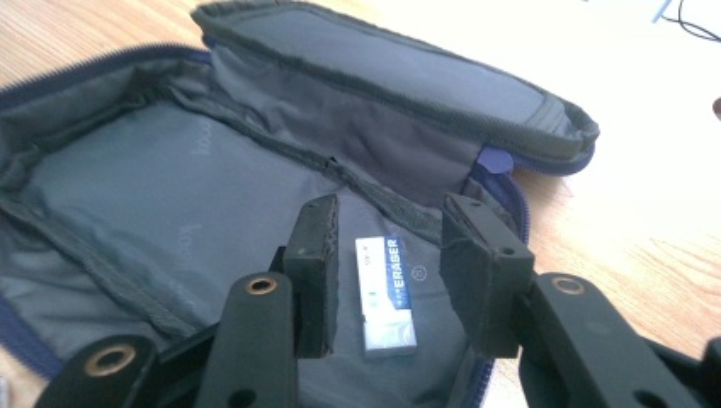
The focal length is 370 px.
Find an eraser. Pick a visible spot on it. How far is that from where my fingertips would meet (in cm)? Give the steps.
Where the fingertips would meet: pixel (389, 225), depth ≈ 11.2 cm
Eraser: pixel (386, 298), depth ≈ 13.2 cm
Ahead = object depth − fingertip depth = 13.2 − 11.2 = 2.0 cm
Right of the fingertips ≈ 0.1 cm
Down from the fingertips ≈ 2.7 cm
Total distance = √(ahead² + right² + down²) = √(2.0² + 0.1² + 2.7²) = 3.4 cm
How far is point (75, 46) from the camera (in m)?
0.246
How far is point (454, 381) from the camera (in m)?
0.121
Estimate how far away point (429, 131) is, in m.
0.157
